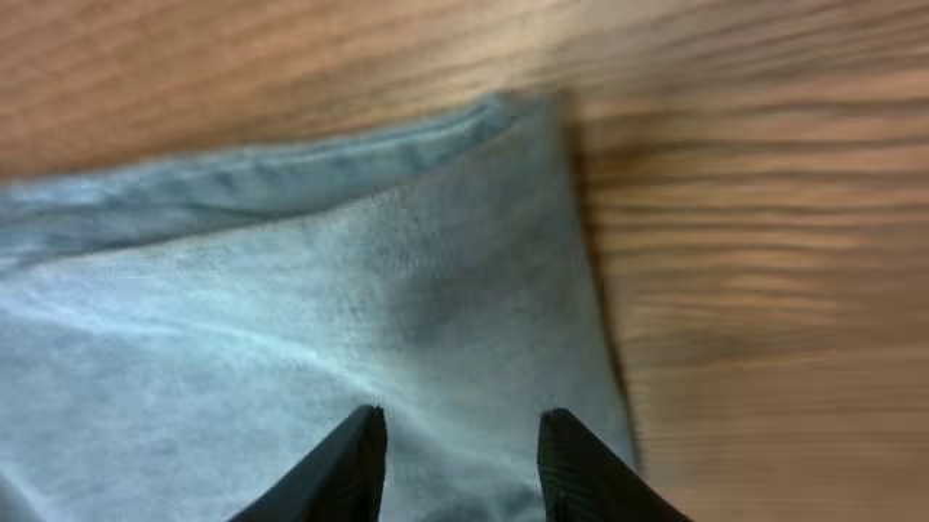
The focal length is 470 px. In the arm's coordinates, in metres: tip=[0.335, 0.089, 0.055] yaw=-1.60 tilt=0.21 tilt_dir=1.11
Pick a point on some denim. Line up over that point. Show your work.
Denim: at (253, 289)
Going straight down, the gripper lands at: (496, 305)
Offset right in the image ≈ -0.086 m
Offset up in the image ≈ -0.002 m
Image right, in the arm's axes = (cos(yaw), sin(yaw)) = (cos(-1.60), sin(-1.60)) = (-0.029, -1.000)
Image up, in the arm's axes = (-sin(yaw), cos(yaw)) = (1.000, -0.029)
Move = offset right × image right + offset up × image up = -0.086 × (-0.029, -1.000) + (-0.002) × (1.000, -0.029) = (0.000, 0.086) m
Target = tip + move = (0.335, 0.089) + (0.000, 0.086) = (0.335, 0.175) m
Length of the move = √(0.000² + 0.086²) = 0.086 m
Lined up before moving (within 0.02 m)? 0.086 ≥ 0.02, so no
